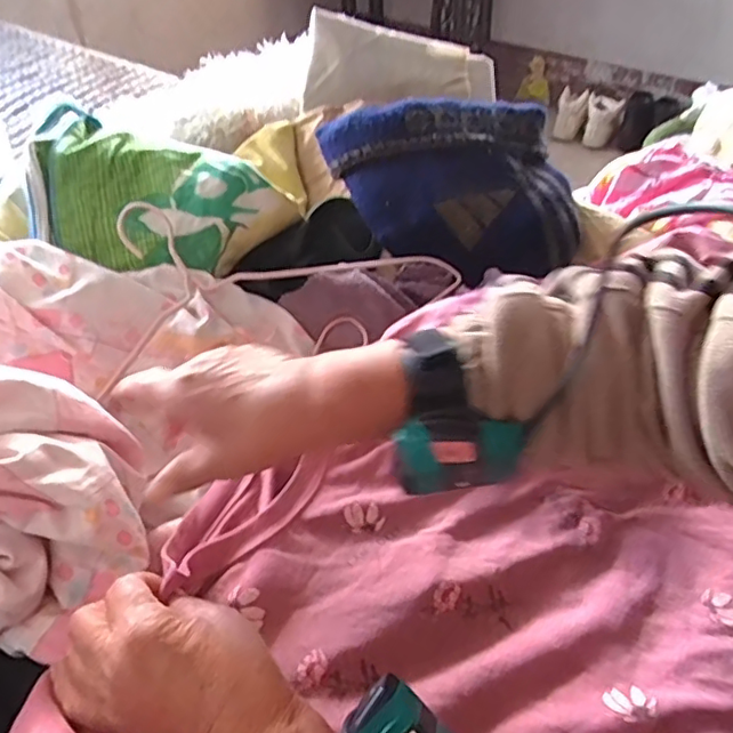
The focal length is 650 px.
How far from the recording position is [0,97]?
3.634ft

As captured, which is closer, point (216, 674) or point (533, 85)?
point (216, 674)

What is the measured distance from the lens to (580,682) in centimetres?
41.7

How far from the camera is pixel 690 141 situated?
178.6 centimetres

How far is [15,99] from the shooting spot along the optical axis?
1107 mm

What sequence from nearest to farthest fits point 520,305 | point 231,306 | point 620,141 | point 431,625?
1. point 520,305
2. point 431,625
3. point 231,306
4. point 620,141

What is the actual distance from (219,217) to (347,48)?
25.0 centimetres

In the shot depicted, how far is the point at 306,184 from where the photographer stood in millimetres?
712

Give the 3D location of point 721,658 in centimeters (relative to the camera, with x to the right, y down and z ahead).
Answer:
(23.0, 18.9, 42.2)

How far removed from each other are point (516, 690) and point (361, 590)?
116 mm

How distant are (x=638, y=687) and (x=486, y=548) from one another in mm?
126

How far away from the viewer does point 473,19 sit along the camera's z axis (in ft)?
6.97

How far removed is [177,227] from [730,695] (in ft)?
1.82

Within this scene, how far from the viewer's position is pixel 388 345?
1.283ft

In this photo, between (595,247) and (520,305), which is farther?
(595,247)

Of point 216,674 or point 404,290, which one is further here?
point 404,290

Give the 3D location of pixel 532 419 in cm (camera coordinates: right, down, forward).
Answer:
(9.6, 3.1, 37.5)

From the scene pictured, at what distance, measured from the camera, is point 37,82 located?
3.721 feet

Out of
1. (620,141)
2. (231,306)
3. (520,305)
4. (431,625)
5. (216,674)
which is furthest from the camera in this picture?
(620,141)

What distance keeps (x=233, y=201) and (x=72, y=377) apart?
217mm

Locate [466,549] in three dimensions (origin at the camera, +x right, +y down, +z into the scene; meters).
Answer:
(0.073, 0.133, 0.473)

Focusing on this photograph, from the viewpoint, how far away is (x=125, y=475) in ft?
1.52

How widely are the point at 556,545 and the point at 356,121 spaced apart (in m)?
0.44
